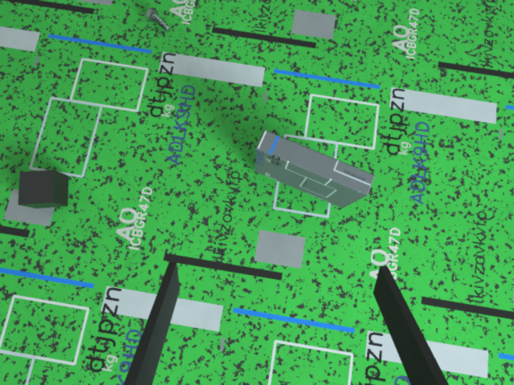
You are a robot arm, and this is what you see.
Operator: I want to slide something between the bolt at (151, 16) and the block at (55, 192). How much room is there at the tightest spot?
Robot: around 6.3 inches
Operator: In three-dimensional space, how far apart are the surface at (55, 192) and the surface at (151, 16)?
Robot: around 7.2 inches
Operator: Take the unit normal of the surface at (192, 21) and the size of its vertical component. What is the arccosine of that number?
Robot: around 0°
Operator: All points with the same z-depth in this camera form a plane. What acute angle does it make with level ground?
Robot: around 10°
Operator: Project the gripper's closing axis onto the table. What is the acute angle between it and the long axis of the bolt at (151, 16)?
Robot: around 44°
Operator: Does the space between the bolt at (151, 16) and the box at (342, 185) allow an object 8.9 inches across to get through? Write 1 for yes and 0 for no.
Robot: 0
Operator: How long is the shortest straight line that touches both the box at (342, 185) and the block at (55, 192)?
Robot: around 6.5 inches
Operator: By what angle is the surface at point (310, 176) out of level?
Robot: around 90°
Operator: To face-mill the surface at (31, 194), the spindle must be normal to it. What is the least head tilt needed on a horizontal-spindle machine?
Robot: around 90°
